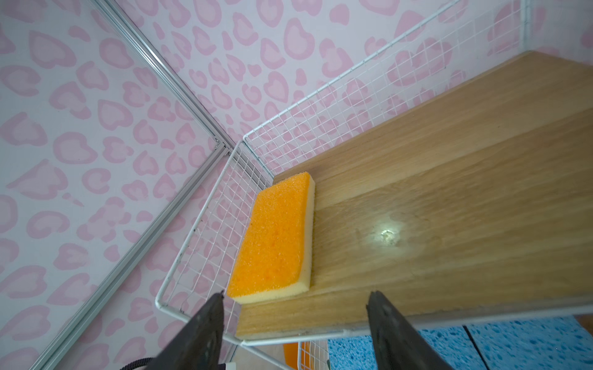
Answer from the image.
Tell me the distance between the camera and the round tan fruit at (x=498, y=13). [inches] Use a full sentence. I'd need a view that shows the round tan fruit, and this one doesn't.
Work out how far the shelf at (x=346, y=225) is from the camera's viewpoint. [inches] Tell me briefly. The shelf at (x=346, y=225) is at a depth of 6.8 in.
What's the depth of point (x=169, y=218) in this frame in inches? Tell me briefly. The scene depth at point (x=169, y=218) is 22.7 in.
